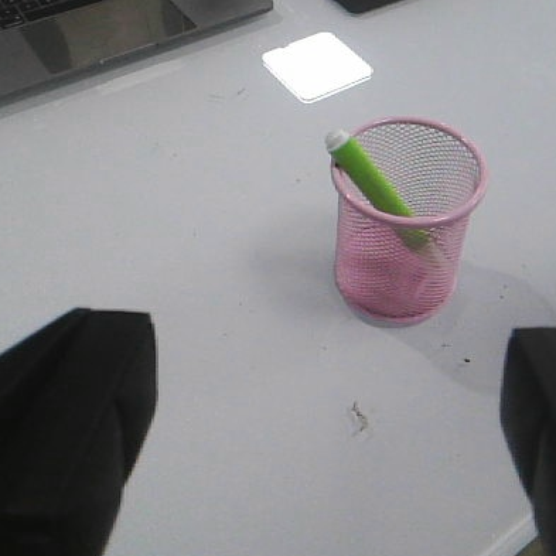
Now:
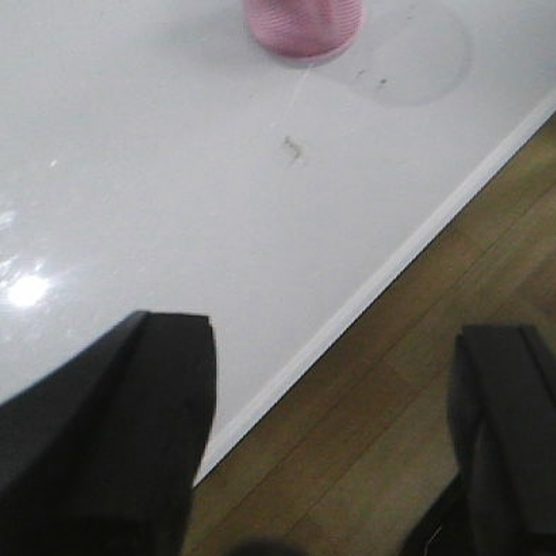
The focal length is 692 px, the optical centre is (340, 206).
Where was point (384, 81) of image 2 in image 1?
[467, 360]
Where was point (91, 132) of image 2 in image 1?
hidden
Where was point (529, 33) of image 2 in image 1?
out of view
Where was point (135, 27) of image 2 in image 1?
[223, 252]
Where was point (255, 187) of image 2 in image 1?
[311, 453]
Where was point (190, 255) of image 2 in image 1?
[224, 522]
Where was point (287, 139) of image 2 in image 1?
[355, 405]
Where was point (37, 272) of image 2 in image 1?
hidden
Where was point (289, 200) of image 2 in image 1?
[346, 478]
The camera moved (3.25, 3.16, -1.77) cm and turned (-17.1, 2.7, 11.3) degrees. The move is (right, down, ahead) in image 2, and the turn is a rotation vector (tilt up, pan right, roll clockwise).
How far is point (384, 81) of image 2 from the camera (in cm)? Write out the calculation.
In image 1: (467, 360)
Lens distortion: small
Corrected for the turn = (467, 360) rotated by (17.1, -2.7, -11.3) degrees = (439, 128)
Shift in x = 439 - 384 = 55 px
Pixels from centre = 439 - 340 = 99 px
Depth = (focal length · move right - pixels from centre · move ahead) / shift = (692 · 3.25 - 99 · (-1.77)) / 55 = (2249 - (-175.23)) / 55 = 2424.23 / 55 = 44.1 cm
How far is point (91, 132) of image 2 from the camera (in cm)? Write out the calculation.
In image 1: hidden, so can't triangulate
Depth ≈ 44.0 cm
